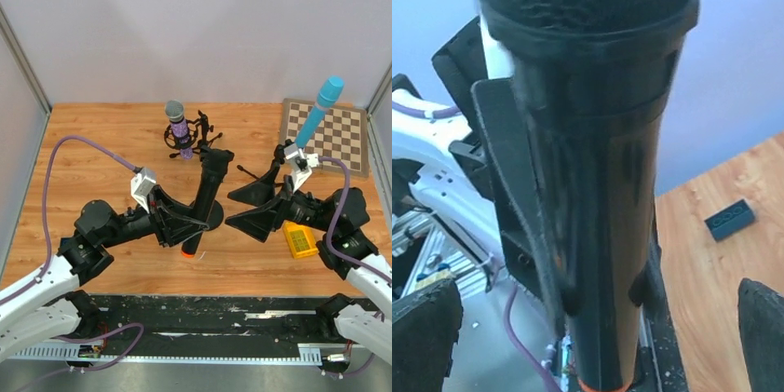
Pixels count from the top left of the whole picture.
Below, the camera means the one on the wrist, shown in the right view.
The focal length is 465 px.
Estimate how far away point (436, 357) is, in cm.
12.9
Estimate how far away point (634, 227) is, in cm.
15.1
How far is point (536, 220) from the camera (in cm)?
19.4
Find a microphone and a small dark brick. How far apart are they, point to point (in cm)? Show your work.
Microphone: at (592, 195), depth ≈ 13.4 cm
Small dark brick: at (729, 220), depth ≈ 64.7 cm
Difference in the image plane ≈ 16.9 cm
Depth difference = 64.7 − 13.4 = 51.3 cm
Total distance = √(difference in the image plane² + depth difference²) = √(16.9² + 51.3²) = 54.0 cm
